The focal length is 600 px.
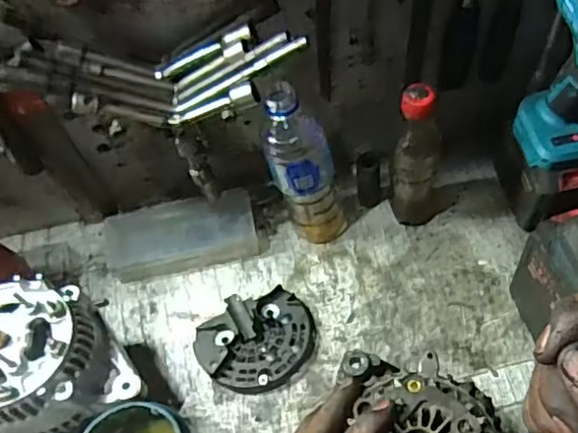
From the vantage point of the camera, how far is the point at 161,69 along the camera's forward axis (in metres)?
0.568

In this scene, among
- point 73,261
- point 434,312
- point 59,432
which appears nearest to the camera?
point 59,432

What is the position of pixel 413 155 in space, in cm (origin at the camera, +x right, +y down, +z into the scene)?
(13.2, -6.2, 62.2)

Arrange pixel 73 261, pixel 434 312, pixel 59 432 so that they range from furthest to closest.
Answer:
1. pixel 73 261
2. pixel 434 312
3. pixel 59 432

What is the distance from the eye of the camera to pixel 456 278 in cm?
66.3

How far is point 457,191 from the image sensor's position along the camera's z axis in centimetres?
73.4

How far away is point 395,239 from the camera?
0.703 m

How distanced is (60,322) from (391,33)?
1.313ft

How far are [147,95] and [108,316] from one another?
0.271 metres

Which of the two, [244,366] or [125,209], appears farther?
[125,209]

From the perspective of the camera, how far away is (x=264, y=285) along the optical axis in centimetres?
68.9

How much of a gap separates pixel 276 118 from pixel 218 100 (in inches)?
2.54

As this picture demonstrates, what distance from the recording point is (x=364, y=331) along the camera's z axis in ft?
2.103

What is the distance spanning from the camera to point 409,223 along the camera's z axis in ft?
2.328

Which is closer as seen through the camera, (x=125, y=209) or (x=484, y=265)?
(x=484, y=265)

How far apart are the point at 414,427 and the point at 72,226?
514mm

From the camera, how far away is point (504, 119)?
0.697 metres

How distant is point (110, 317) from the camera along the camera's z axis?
695 mm

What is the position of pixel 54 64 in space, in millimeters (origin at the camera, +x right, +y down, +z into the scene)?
(-176, -115, 522)

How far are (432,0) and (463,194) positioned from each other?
0.257 meters

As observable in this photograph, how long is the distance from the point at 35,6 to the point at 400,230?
41.2 centimetres

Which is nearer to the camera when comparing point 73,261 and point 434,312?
point 434,312

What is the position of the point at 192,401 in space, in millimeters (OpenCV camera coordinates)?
(-94, 189, 623)
